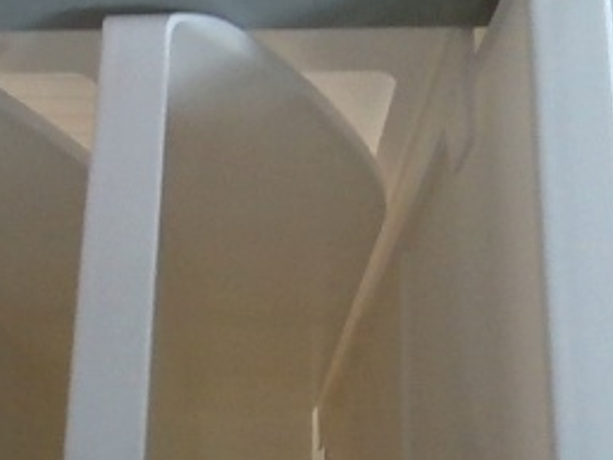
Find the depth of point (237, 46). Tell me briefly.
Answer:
Point (237, 46) is at a depth of 173 millimetres.
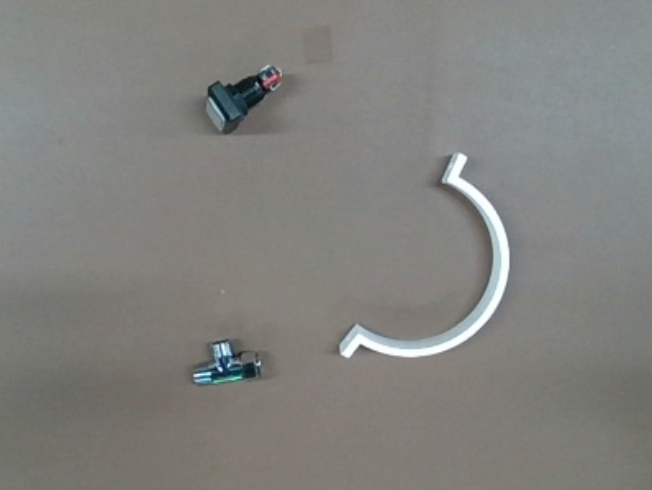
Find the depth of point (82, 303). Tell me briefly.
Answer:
Point (82, 303) is at a depth of 548 millimetres.
